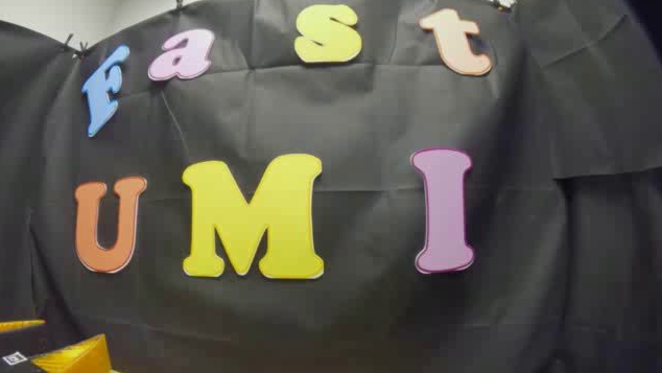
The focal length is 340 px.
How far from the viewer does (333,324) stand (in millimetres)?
748

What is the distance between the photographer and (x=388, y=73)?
0.90 m

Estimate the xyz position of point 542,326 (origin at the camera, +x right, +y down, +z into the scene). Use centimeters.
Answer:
(67.6, 44.8, 76.5)

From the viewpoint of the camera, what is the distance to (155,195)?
870 mm

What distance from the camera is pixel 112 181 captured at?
2.958 feet

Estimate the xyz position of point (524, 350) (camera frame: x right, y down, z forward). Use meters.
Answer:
(0.615, 0.527, 0.746)

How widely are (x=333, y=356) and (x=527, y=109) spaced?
1051mm

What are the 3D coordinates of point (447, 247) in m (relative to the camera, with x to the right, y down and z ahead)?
(0.300, 0.165, 0.783)

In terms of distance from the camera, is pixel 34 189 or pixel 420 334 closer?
pixel 420 334

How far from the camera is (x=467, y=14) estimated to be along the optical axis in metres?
0.97

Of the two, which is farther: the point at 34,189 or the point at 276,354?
the point at 34,189

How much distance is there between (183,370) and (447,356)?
0.76 metres

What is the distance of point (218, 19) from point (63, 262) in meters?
1.14

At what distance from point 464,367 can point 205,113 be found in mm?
1126

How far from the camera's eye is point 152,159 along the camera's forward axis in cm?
90.5

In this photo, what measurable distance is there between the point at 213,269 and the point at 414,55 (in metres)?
0.92

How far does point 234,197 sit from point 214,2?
0.89m

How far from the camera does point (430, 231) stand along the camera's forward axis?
791 millimetres

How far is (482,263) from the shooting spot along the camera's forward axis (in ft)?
2.60

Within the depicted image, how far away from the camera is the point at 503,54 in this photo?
3.037 feet
